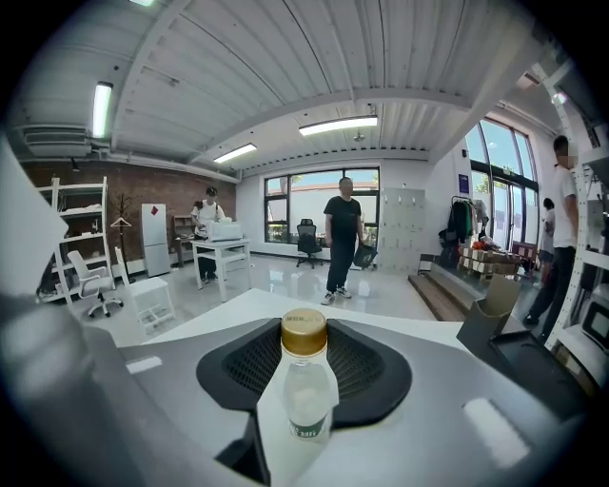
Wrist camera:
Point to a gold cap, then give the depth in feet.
(304, 333), 0.3ft
